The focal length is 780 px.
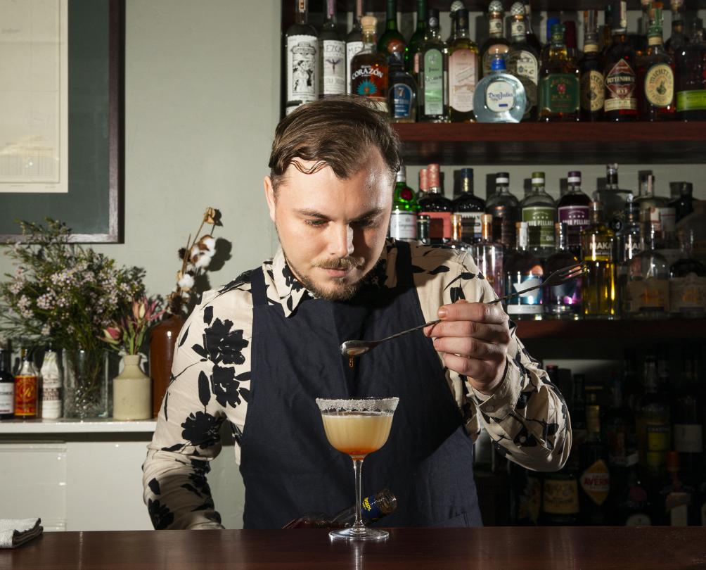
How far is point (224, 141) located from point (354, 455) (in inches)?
56.7

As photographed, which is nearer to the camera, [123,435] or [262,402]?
[262,402]

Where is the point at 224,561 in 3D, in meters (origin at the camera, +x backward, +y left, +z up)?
(-0.76, 0.12, -0.27)

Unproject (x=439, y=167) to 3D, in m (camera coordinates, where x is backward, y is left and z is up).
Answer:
(-2.12, -0.23, 0.32)

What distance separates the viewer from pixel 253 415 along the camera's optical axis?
1.32 meters

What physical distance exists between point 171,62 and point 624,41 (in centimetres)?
125

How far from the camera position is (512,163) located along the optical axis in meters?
2.29

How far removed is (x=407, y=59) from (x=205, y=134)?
0.60 meters

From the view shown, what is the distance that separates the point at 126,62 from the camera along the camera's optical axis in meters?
2.23

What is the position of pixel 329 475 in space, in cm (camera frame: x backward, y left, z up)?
(-127, 4, -31)

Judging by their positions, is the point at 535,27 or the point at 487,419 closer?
the point at 487,419

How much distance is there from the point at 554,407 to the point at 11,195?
1667mm

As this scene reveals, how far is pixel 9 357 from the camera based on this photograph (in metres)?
2.05

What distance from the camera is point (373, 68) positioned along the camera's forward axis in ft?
6.72

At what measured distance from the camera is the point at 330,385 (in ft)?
4.32

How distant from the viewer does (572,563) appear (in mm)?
746

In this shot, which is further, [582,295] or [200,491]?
[582,295]

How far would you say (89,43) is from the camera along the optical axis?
7.24ft

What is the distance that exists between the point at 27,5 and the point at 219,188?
0.75 meters

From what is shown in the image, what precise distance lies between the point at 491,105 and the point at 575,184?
0.32m

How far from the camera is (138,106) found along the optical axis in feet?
7.30
